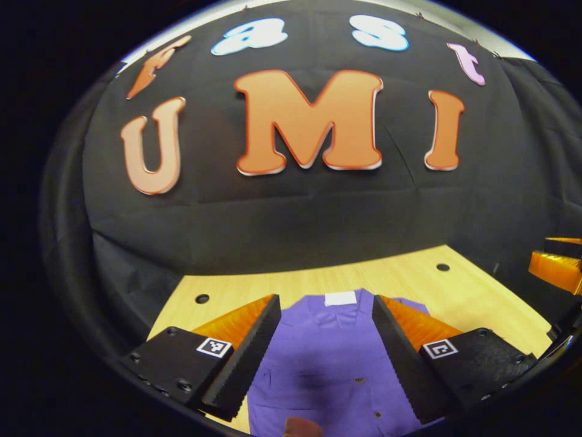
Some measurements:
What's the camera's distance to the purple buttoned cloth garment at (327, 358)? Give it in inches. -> approx. 12.1 in
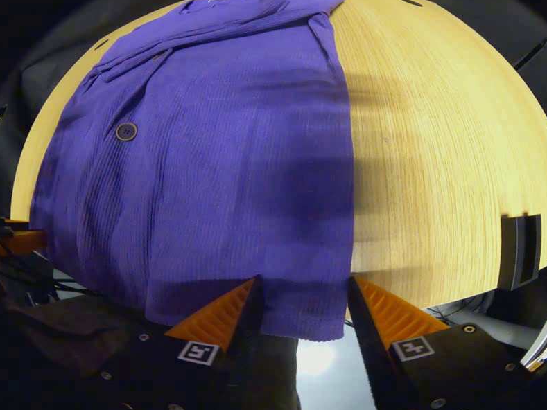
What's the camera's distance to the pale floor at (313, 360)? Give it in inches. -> approx. 31.6 in
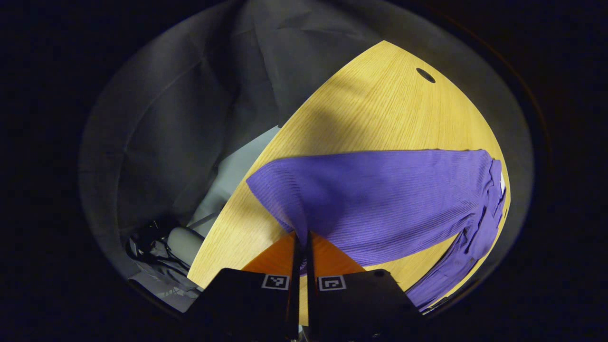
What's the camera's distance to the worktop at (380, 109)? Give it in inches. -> approx. 6.9 in
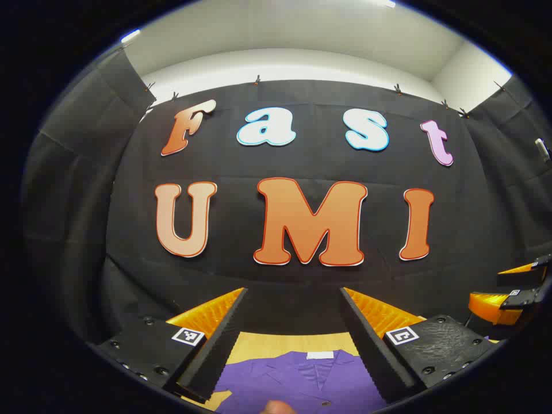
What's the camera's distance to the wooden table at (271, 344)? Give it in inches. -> approx. 21.0 in
